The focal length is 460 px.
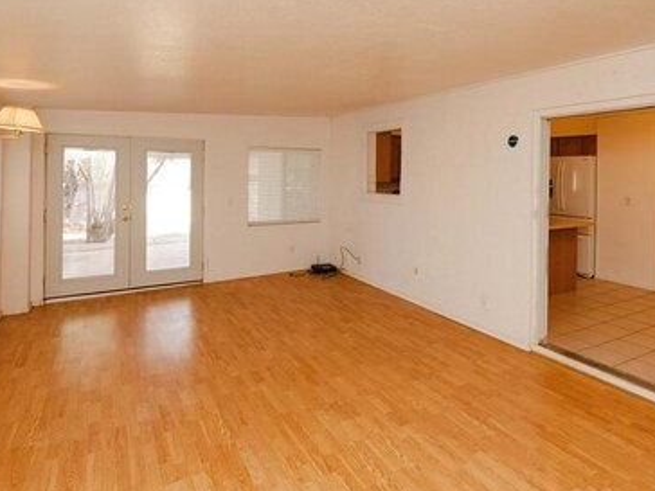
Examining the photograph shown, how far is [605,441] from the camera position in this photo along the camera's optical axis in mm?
2653

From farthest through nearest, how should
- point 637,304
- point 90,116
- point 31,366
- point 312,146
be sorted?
1. point 312,146
2. point 90,116
3. point 637,304
4. point 31,366

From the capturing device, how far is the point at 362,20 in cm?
236

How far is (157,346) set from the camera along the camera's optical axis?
14.9 feet

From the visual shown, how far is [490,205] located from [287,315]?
2508 mm

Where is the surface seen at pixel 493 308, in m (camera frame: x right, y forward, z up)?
(1.61, 4.37, -0.58)

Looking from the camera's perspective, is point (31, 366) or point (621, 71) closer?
point (621, 71)

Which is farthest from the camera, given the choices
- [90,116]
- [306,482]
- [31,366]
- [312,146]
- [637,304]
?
[312,146]

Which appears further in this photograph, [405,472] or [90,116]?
[90,116]

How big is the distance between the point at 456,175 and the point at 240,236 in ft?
11.5

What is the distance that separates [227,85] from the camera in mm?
4348

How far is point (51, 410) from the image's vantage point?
3.41 metres

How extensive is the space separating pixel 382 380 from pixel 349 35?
2.47 meters

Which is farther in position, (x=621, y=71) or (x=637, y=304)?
(x=637, y=304)

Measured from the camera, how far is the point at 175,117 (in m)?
6.37

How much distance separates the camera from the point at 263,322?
5.11 m

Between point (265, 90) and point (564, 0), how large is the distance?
321 centimetres

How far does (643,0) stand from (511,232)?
2.38m

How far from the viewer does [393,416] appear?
122 inches

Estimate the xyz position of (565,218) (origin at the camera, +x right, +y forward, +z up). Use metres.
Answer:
(3.45, 6.31, 0.40)

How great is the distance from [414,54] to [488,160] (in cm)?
159

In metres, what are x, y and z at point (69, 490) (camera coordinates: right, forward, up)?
(-1.22, 2.58, -1.16)

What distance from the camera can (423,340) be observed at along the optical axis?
4.38 metres
